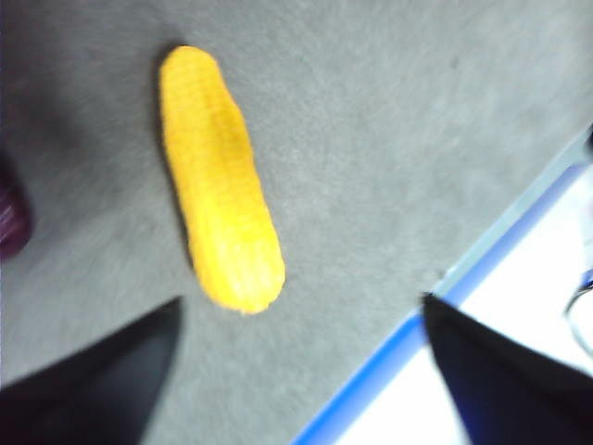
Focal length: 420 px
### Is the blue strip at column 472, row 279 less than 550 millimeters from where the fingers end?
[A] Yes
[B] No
[A]

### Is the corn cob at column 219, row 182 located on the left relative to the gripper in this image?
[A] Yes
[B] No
[A]

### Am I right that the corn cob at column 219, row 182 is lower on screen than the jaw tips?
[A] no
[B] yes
[A]

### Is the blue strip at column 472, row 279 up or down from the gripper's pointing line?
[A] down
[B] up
[A]

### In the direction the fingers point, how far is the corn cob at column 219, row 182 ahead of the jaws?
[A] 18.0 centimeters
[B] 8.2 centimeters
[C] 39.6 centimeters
[B]

